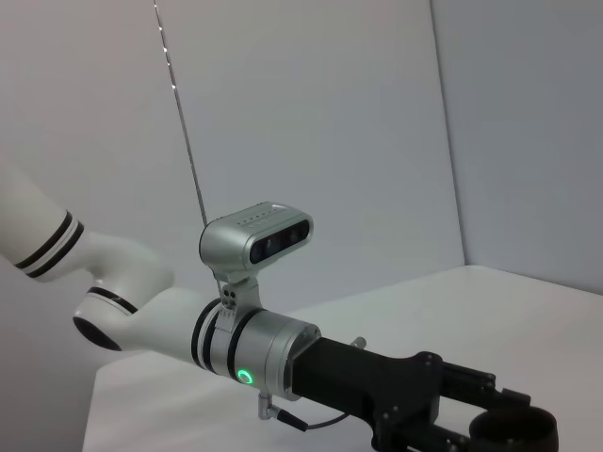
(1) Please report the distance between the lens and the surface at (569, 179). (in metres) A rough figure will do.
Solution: 0.70
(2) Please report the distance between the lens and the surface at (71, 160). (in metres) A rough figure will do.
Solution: 0.73
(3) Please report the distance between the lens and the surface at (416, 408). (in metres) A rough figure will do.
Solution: 0.33
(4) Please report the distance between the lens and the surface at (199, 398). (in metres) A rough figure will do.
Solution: 0.60
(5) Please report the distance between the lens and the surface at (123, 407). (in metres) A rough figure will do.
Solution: 0.62
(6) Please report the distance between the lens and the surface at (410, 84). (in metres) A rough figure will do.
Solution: 0.86
